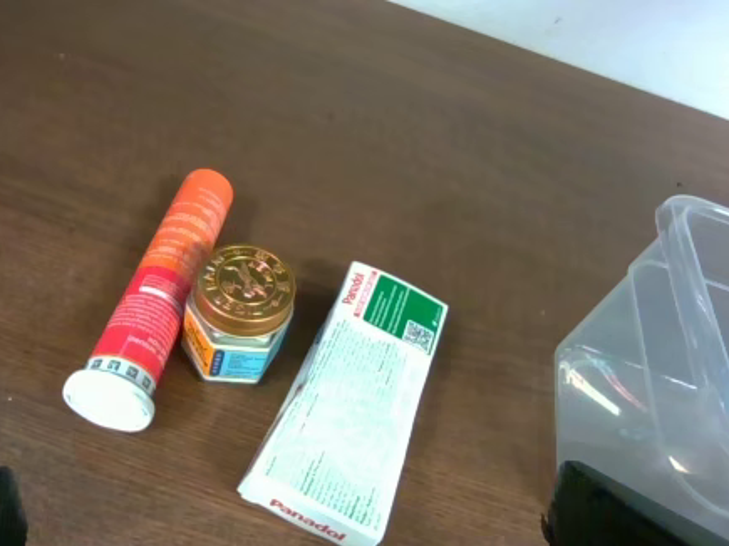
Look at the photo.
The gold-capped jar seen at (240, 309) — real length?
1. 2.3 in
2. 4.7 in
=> 1.
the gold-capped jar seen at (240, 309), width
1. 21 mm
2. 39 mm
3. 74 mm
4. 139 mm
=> 2.
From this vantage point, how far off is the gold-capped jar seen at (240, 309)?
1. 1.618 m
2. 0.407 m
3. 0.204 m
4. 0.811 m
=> 3.
